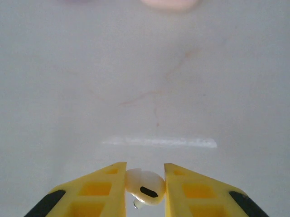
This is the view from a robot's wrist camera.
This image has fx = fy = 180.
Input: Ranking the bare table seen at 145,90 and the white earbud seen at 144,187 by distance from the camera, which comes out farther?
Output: The bare table
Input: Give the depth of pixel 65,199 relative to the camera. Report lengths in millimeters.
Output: ~59 millimeters
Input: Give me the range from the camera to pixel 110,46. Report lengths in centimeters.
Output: ~18 centimeters
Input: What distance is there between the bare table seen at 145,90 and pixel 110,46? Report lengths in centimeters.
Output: ~6 centimeters
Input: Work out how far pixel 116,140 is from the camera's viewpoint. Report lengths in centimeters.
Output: ~21 centimeters
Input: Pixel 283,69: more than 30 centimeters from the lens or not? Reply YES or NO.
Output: NO
